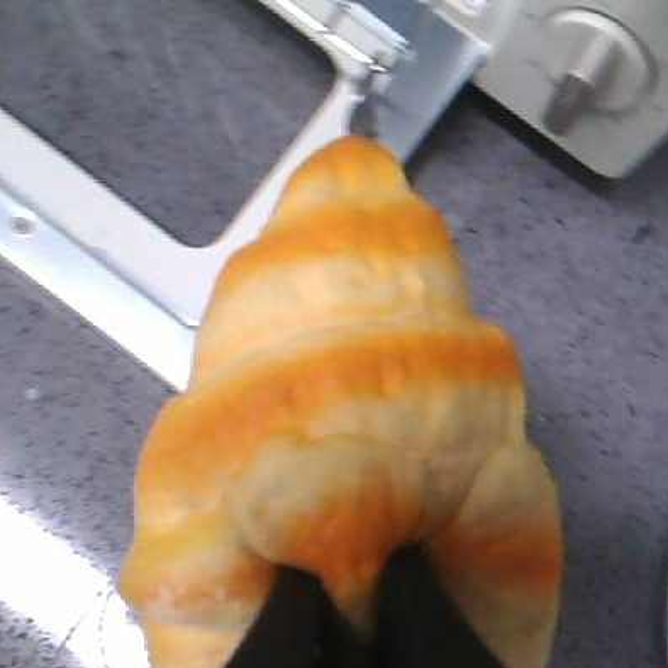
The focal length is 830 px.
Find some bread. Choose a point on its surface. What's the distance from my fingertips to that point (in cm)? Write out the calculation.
Where the fingertips would meet: at (362, 614), depth ≈ 11.7 cm
Bread: at (345, 428), depth ≈ 10.9 cm
Forward = object depth - fingertip depth = 10.9 - 11.7 = -0.8 cm
Right of the fingertips ≈ -0.2 cm
Down from the fingertips ≈ -2.7 cm
Distance = √(forward² + right² + down²) = √((-0.8)² + (-0.2)² + (-2.7)²) = 2.8 cm
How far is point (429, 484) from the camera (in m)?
0.111
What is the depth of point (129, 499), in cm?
29.6
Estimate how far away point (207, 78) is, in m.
0.323
